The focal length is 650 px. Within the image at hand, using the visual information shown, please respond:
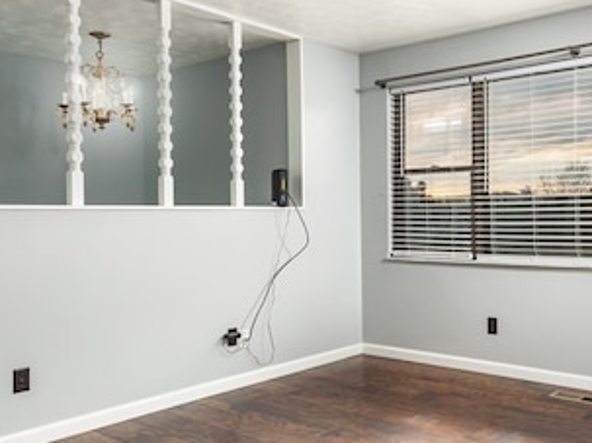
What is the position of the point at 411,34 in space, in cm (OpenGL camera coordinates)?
(86, 138, -471)

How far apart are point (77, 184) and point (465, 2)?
8.33 ft

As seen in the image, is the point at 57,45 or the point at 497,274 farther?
the point at 57,45

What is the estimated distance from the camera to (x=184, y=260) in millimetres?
4185

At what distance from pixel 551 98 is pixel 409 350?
217 cm

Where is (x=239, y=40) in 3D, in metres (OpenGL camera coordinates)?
(-0.36, 1.24, -4.56)

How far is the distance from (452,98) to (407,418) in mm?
2404

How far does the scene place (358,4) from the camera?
4.10 meters

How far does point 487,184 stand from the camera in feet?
14.8

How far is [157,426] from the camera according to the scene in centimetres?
369

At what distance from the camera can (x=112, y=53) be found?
5744mm

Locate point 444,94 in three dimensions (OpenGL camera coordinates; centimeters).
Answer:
(113, 96, -477)

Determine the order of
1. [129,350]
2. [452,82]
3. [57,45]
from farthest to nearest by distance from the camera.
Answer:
[57,45]
[452,82]
[129,350]

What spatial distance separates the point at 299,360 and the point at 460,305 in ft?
4.11

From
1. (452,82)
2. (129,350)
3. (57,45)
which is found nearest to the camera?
(129,350)

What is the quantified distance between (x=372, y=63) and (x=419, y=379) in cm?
254

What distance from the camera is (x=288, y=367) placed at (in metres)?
4.71

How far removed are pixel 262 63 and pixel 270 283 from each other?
1.80 meters

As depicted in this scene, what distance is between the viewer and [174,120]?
6427 mm

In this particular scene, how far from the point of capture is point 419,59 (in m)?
4.90

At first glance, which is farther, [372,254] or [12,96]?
[12,96]

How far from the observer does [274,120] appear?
5.14m

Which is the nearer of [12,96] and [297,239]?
[297,239]
